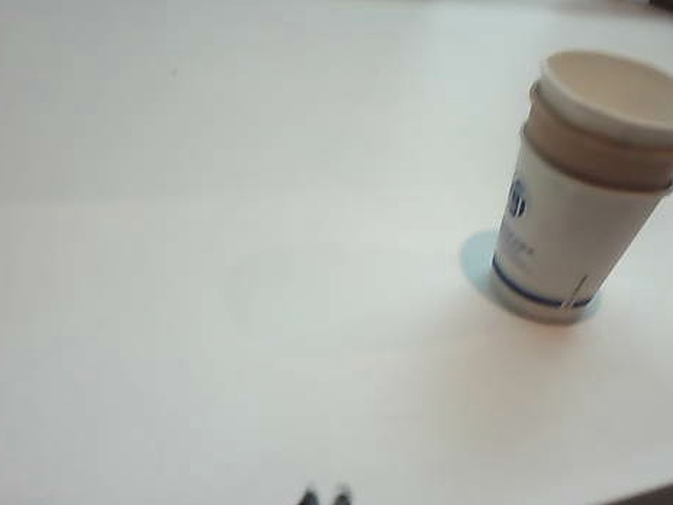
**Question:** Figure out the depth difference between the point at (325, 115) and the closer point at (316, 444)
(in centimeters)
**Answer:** 22.3 centimetres

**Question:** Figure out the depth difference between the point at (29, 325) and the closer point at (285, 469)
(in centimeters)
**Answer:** 3.7 centimetres

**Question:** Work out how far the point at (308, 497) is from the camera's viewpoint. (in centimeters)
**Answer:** 23.0 centimetres

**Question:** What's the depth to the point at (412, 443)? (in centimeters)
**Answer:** 25.5 centimetres

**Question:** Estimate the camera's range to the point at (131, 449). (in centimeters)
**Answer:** 23.8 centimetres

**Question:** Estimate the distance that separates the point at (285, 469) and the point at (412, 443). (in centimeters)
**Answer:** 5.1 centimetres

